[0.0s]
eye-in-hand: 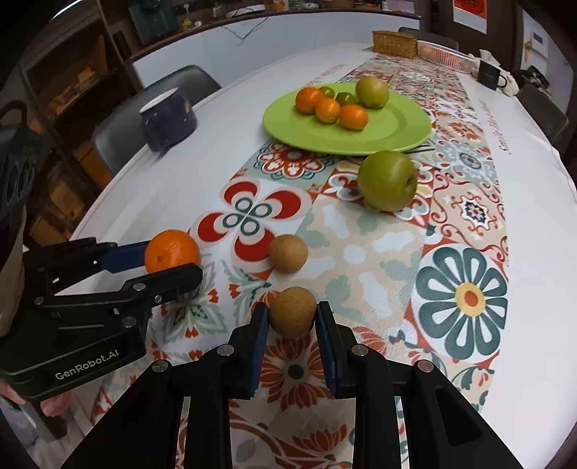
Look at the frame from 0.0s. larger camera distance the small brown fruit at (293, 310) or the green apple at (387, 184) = The green apple.
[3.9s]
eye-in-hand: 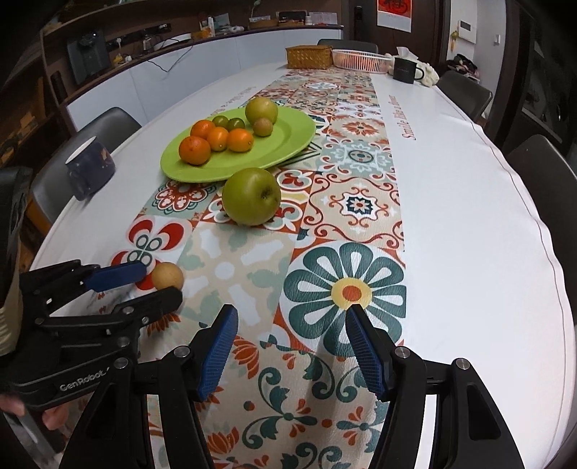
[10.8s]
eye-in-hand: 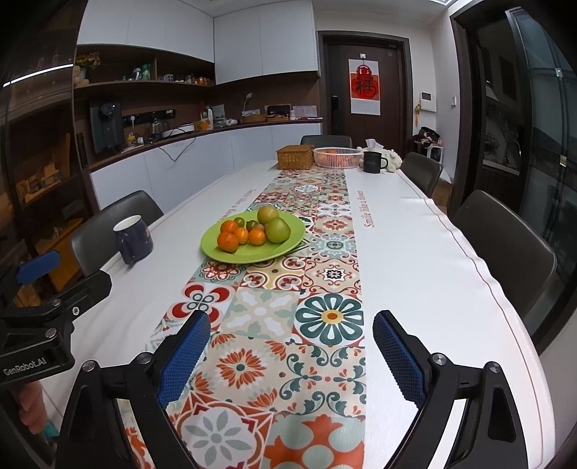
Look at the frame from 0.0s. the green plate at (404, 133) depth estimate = 8 inches.
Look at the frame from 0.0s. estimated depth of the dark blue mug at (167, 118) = 10 inches.
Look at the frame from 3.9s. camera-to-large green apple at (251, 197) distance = 6 inches.
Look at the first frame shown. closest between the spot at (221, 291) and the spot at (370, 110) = The spot at (221, 291).
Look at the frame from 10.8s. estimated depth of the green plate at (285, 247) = 16 inches.
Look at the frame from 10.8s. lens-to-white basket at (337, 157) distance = 38 inches.
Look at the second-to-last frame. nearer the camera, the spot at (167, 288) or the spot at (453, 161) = The spot at (167, 288).
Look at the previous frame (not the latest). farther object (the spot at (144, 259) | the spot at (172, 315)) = The spot at (144, 259).
